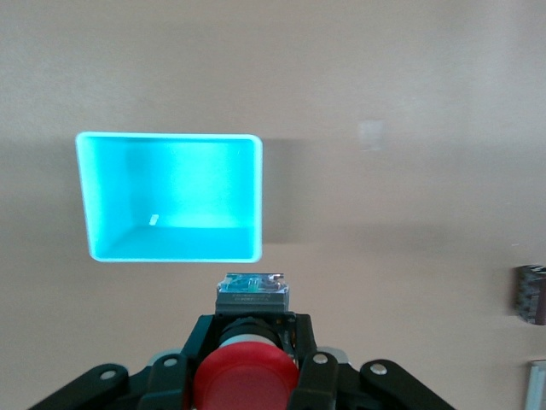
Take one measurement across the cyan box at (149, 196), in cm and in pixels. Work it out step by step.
Actual size ≈ 14.6 cm
Edges: (81, 196), (261, 197)
Apparent size = √((261 − 81)² + (197 − 196)²) = 180 px
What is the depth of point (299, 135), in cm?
33.2
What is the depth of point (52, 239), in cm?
34.8
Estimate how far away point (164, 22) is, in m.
0.302
